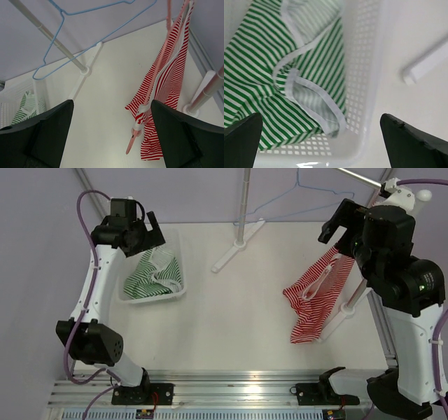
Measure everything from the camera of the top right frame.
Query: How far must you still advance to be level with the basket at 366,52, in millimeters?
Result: 171 millimeters
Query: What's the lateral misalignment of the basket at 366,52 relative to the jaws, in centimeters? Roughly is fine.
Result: 7 centimeters right
